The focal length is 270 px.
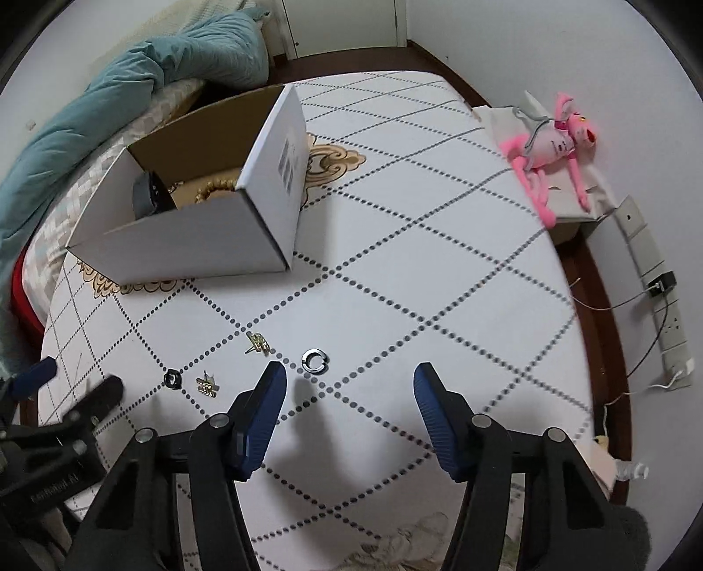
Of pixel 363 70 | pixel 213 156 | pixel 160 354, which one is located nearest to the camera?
pixel 160 354

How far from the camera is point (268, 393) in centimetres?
9.4

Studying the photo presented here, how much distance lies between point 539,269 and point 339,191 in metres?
0.151

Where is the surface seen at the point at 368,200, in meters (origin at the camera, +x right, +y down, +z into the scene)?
(0.013, -0.068, 0.181)

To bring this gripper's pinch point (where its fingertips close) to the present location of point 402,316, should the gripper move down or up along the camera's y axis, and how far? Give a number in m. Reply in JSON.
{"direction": "up", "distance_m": 0.027}

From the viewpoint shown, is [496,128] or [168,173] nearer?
[168,173]

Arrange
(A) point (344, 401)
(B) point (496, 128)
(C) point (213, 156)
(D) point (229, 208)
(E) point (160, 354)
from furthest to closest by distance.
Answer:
(B) point (496, 128), (C) point (213, 156), (E) point (160, 354), (A) point (344, 401), (D) point (229, 208)

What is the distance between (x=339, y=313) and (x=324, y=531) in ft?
0.408

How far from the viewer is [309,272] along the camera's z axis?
0.164m

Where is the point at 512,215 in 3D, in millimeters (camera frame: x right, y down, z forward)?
(118, -60, 164)

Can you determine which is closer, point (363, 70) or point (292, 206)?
point (292, 206)

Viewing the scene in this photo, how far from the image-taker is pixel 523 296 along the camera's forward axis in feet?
0.462

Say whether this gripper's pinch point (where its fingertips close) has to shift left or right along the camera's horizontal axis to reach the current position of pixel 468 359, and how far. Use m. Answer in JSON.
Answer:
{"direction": "right", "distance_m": 0.062}

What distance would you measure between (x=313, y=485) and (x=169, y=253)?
0.157 m

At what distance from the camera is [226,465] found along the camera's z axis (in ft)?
0.199

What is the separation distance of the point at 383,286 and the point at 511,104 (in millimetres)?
1050

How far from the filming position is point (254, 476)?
0.390 feet

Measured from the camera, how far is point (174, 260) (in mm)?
146

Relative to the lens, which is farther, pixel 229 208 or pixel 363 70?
pixel 363 70

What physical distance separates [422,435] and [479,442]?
60 millimetres

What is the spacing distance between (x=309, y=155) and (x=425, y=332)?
0.170 meters

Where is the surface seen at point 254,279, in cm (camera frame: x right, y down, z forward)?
(-6.1, -1.2, 16.6)

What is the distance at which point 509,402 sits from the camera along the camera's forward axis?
0.393ft

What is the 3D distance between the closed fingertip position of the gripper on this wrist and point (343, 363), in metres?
0.012

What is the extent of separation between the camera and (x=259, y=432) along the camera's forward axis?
7.9cm

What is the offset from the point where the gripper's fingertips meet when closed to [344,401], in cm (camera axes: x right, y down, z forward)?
(-0.4, 1.6, 0.3)

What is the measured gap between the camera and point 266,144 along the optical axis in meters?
0.115
